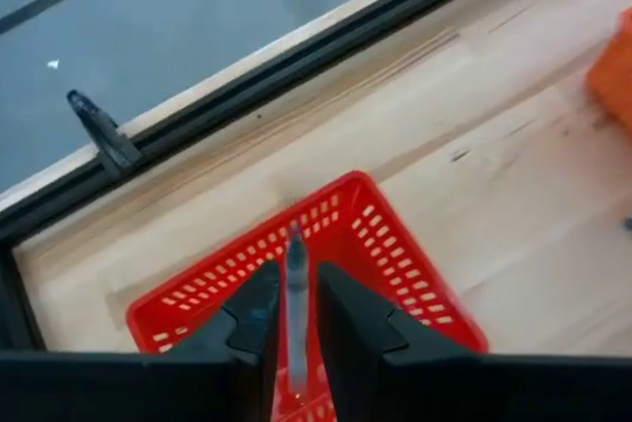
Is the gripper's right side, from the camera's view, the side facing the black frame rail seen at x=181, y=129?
No.
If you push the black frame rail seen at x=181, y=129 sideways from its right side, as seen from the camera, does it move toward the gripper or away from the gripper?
Away from the gripper.
